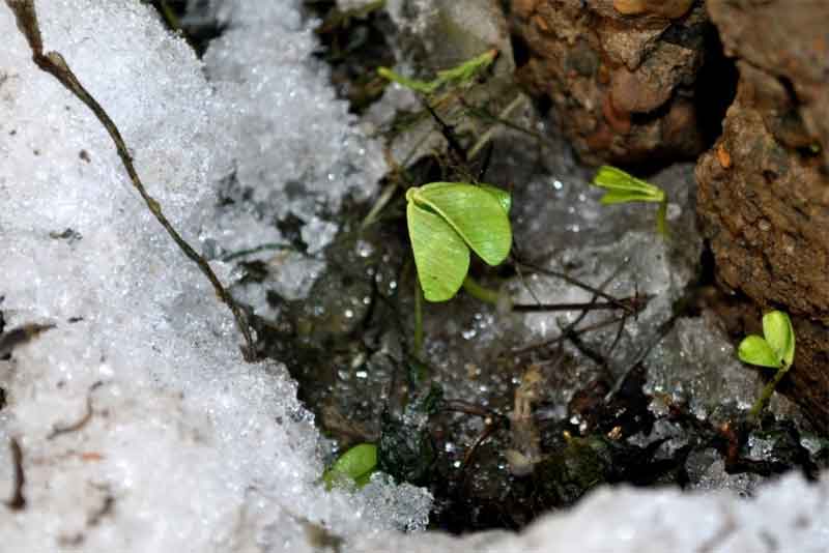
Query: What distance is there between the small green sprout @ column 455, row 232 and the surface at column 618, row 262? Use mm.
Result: 40
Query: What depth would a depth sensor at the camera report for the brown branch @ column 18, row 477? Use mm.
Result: 188
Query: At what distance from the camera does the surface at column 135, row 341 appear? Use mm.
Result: 203
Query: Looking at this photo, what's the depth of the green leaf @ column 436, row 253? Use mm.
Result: 213
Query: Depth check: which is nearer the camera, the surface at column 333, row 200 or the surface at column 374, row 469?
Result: surface at column 374, row 469
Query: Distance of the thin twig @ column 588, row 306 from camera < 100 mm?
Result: No
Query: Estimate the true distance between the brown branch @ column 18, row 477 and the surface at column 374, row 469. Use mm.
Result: 52
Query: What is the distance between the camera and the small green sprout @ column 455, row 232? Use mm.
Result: 214
